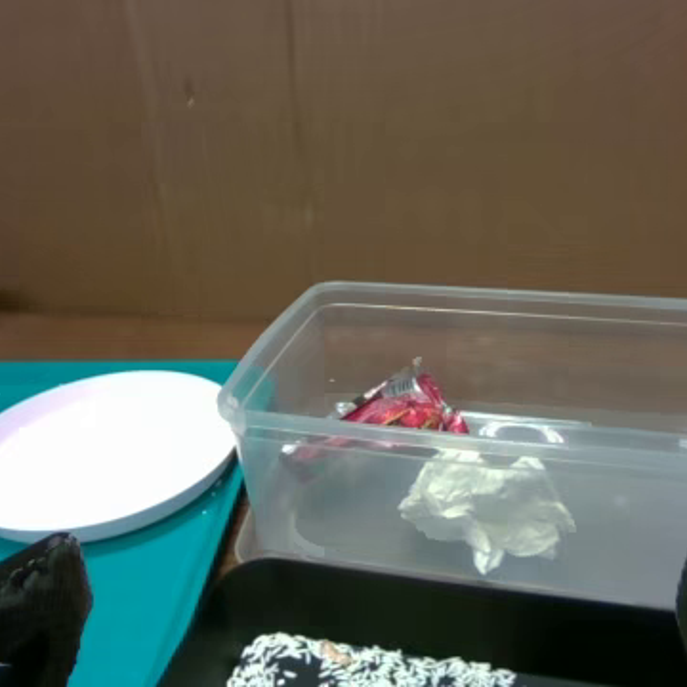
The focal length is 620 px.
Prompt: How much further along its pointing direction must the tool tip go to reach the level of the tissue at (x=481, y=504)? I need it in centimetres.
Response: 16.6 cm

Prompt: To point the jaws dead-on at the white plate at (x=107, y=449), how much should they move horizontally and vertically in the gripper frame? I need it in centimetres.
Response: left by 19.3 cm, then down by 17.8 cm

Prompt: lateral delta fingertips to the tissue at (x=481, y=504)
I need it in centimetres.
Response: right by 4.8 cm

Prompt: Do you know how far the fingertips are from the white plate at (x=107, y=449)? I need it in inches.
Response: 15.4 in

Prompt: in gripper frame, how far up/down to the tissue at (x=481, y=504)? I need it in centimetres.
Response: down by 12.3 cm

